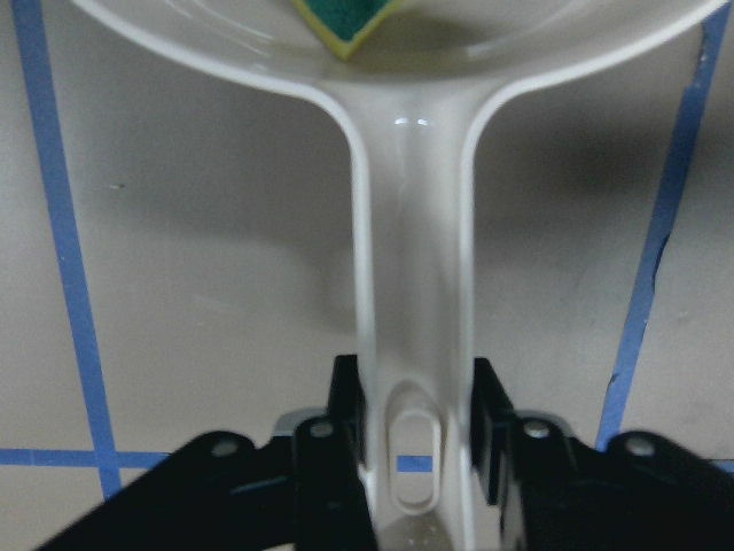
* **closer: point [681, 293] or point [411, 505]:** Point [411, 505].
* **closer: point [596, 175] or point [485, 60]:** Point [485, 60].
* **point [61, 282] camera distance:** 217mm.
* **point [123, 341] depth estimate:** 226mm.
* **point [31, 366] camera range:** 228mm.
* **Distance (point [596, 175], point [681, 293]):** 66mm.
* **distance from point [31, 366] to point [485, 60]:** 221mm.
